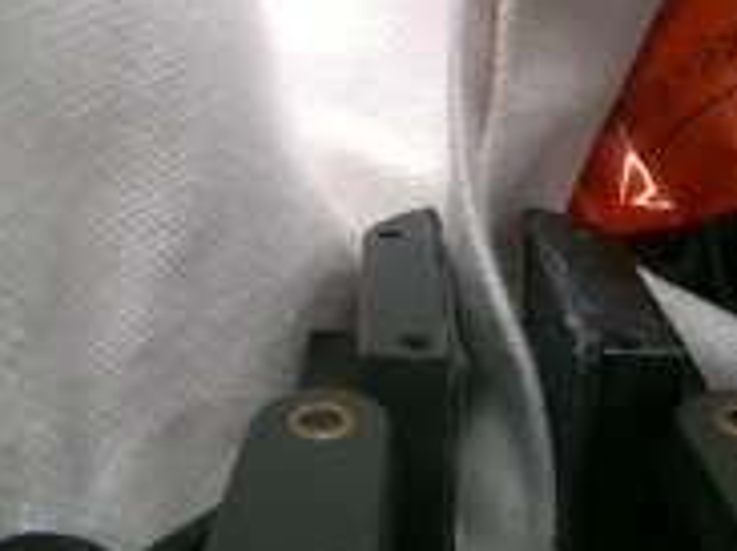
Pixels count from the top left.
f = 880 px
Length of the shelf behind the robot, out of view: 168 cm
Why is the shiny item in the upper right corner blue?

It is not blue; it is orange.

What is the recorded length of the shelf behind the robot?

168 cm

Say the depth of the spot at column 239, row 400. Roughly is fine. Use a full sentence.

From the look of it, the spot at column 239, row 400 is 3 inches from the camera.

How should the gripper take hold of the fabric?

Gently, by its raised fold or edge.

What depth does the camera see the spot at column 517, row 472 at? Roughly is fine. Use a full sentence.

In camera coordinates, the spot at column 517, row 472 has a depth of 4 inches.

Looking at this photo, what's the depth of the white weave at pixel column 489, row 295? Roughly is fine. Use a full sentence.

Relative to the camera, the white weave at pixel column 489, row 295 sits at a depth of 4 inches.

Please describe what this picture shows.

The picture shows a close view of dark gripper jaws on either side of a fold or edge of white woven fabric, with a shiny orange item bearing dark markings in the upper right corner.

